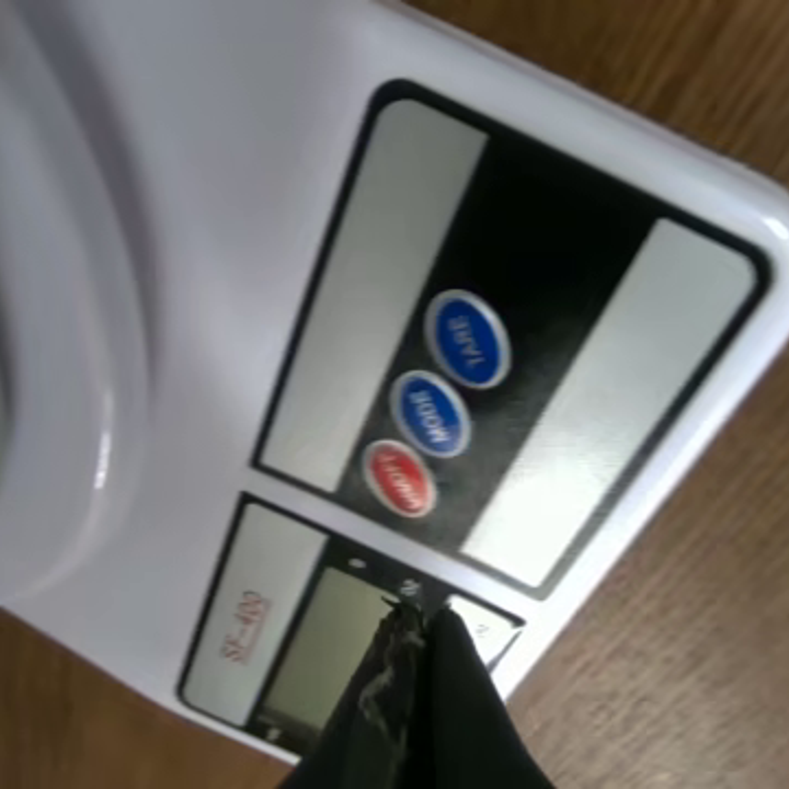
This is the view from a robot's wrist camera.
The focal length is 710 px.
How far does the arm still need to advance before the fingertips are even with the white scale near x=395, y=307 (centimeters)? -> 3 cm
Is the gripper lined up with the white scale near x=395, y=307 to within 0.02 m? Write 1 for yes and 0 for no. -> 0
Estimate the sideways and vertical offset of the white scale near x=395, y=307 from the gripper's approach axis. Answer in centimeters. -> 1 cm left / 4 cm up
